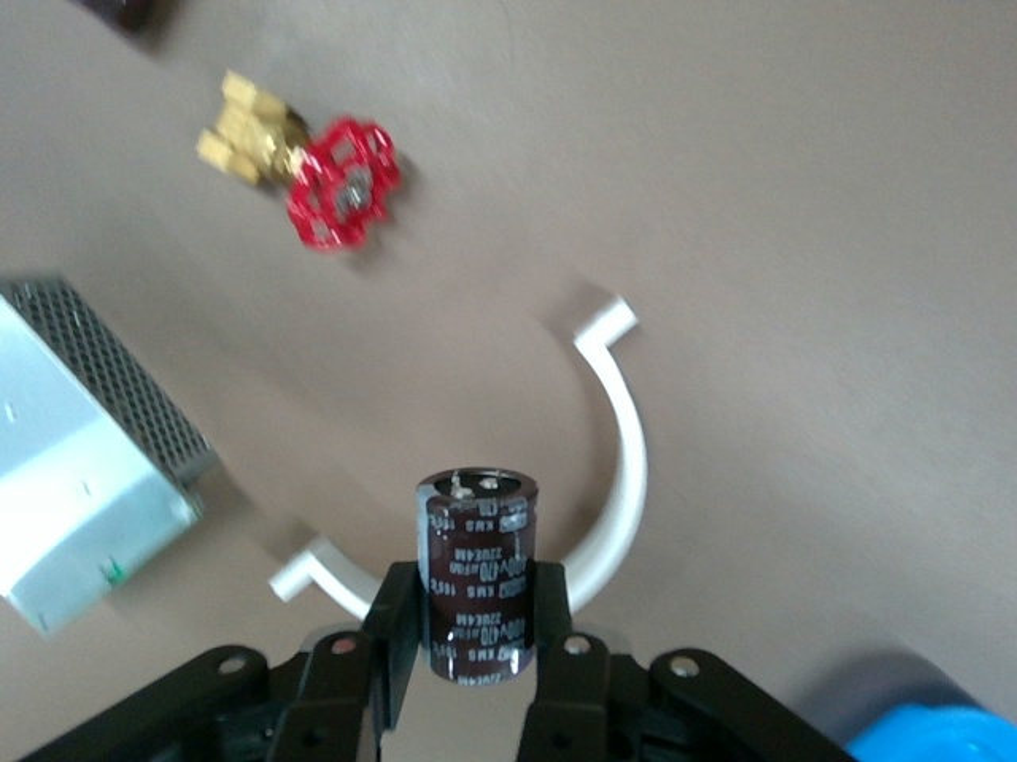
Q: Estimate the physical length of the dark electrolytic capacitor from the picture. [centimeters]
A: Approx. 5.3 cm
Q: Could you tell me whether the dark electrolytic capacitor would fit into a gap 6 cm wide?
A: Yes
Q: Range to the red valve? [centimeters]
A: Approx. 21.6 cm
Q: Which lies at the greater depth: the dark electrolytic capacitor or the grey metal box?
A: The grey metal box
